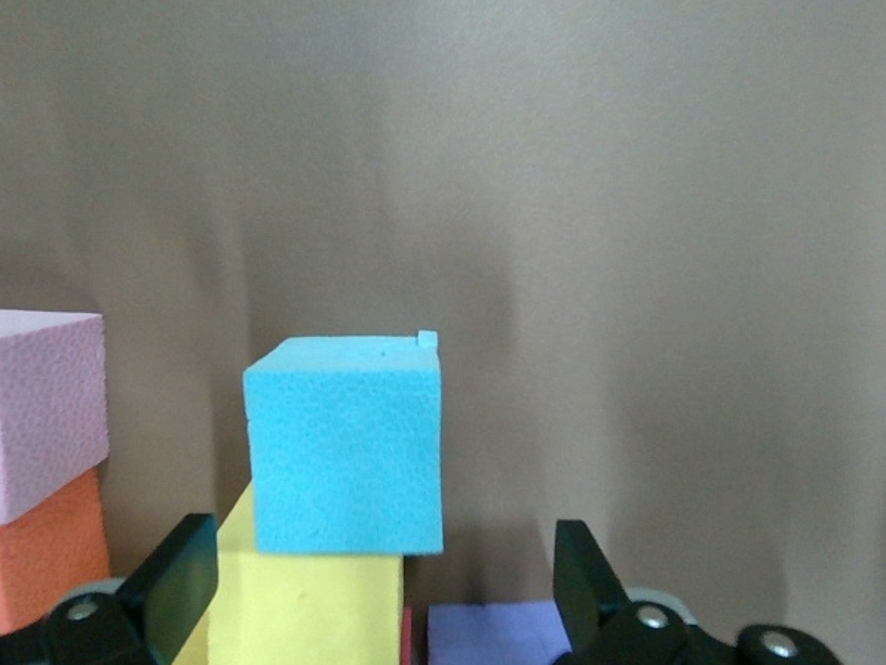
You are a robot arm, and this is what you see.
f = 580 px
(1) How much must you move, and which ways, to put your fingers on the cyan block at pixel (346,447)? Roughly is fine. Reply in plain English.
Solution: From the current fingertip position, the cyan block at pixel (346,447) is reached by moving 1 centimetre to the left, 3 centimetres up and 0 centimetres forward.
